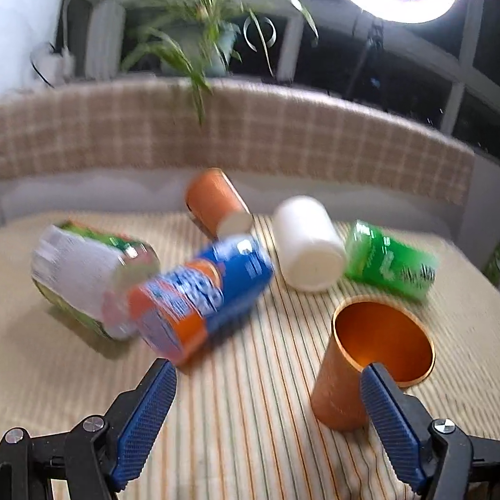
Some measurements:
- Work out whether the copper-orange metal cup @ (370, 329) or the orange paper cup @ (215, 201) is the more distant one. Reply in plain English.
- Between the copper-orange metal cup @ (370, 329) and the orange paper cup @ (215, 201), the greater distance from the camera belongs to the orange paper cup.
- How wide is the white cup @ (308, 244), so I know how far to open the claw (m)? No need to be exact. Reply in plain English.
- The estimated width of the white cup @ (308, 244) is 0.07 m.
- Can you estimate how far the green bottle @ (378, 259) is from the orange paper cup @ (215, 201) (m)? No need to be exact. Reply in plain English.
- The orange paper cup @ (215, 201) and the green bottle @ (378, 259) sit about 0.21 m from each other.
- i need the depth for the white cup @ (308, 244)
Use m. No need to be exact. Reply in plain English.
- Measured from the camera, the white cup @ (308, 244) is 0.28 m away.
- What is the distance between the camera and the green bottle @ (378, 259) (m)? No need to be exact. Reply in plain English.
- From the viewpoint of this photo, the green bottle @ (378, 259) is 0.32 m away.
